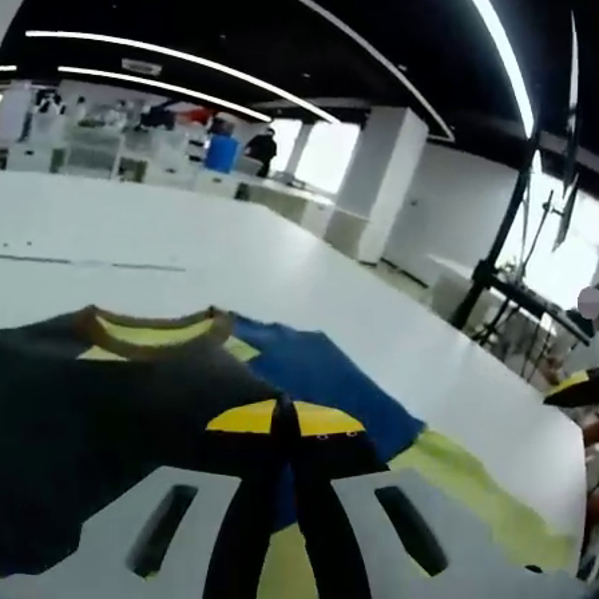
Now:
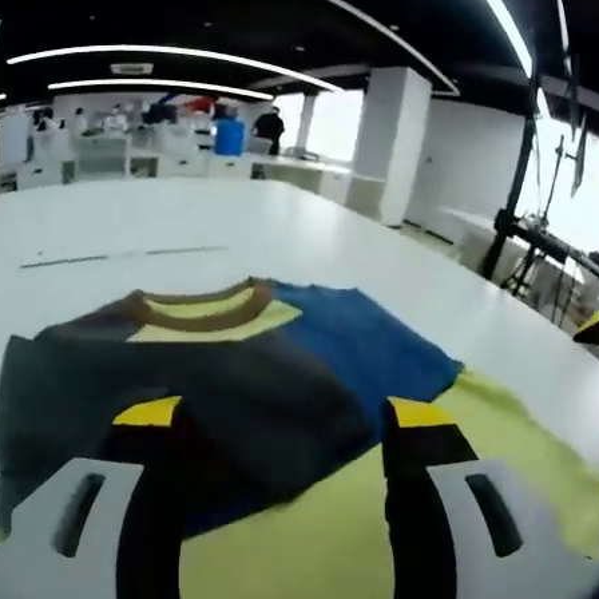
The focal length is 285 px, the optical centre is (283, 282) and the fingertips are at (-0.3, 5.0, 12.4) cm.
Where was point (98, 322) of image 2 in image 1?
[47, 334]
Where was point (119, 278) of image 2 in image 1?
[78, 288]
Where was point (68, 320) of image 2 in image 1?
[19, 325]
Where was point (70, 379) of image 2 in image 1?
[11, 391]
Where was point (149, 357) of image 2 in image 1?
[95, 380]
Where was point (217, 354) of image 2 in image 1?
[163, 387]
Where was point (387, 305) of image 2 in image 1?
[351, 355]
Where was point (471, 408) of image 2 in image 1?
[427, 467]
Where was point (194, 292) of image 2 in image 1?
[151, 315]
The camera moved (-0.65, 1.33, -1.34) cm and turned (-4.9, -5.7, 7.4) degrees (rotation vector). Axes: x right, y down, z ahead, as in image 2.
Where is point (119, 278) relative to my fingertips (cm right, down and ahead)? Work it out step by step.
Match in image 1: (78, 288)
Lens distortion: too large to triangulate
Depth ≈ 25.8 cm
Right of the camera ≈ -16.9 cm
Down from the camera ≈ -0.4 cm
Offset = (right, down, depth) − fingertips = (-16.9, -0.4, 25.8) − (-0.3, 5.0, 12.4) = (-16.6, -5.4, 13.4) cm
Would closing now pinch that exact spot? no
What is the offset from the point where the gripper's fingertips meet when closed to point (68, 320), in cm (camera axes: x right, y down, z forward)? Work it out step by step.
Match in image 1: (19, 325)
Lens distortion: too large to triangulate
Depth ≈ 18.7 cm
Right of the camera ≈ -18.0 cm
Down from the camera ≈ 3.1 cm
Offset = (right, down, depth) − fingertips = (-18.0, 3.1, 18.7) − (-0.3, 5.0, 12.4) = (-17.7, -1.9, 6.3) cm
Would closing now pinch that exact spot? no
